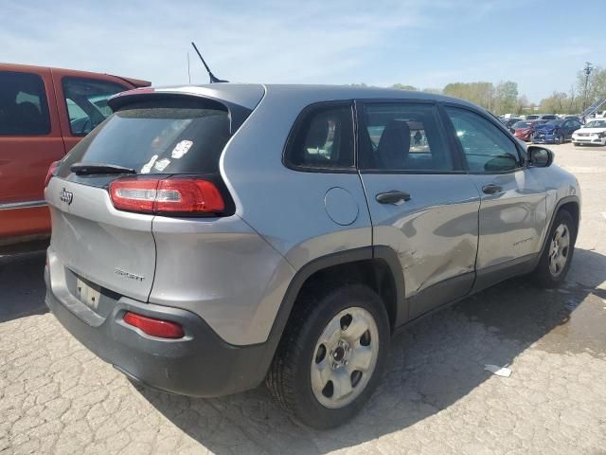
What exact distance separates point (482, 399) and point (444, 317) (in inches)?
47.9

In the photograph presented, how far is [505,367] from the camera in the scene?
320 cm

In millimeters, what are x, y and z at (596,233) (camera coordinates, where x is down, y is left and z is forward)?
(85, -4039, 6688)

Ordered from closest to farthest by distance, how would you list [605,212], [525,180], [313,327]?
[313,327], [525,180], [605,212]

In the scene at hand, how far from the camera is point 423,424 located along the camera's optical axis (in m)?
2.59

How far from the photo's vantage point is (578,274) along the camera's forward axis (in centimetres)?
506

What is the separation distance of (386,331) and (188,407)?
118 centimetres

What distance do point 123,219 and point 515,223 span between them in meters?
2.88

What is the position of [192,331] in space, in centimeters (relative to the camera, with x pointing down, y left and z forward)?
(42, 45, 196)

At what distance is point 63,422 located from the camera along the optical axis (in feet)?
8.36

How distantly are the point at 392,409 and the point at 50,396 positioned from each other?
1946 millimetres

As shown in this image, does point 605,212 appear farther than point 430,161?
Yes

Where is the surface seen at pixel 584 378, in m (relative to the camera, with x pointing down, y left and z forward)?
(0.95, -1.78, 3.07)

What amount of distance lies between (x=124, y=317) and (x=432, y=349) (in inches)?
86.6

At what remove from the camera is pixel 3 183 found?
393cm

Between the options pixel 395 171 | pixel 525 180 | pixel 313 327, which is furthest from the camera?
pixel 525 180

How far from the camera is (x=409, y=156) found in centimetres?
298

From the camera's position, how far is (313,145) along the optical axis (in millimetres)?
2439

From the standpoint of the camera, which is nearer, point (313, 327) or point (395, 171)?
point (313, 327)

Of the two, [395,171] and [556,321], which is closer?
[395,171]

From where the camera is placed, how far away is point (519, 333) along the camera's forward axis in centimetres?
372

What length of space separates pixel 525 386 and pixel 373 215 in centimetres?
151

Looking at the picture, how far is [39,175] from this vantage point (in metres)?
4.11
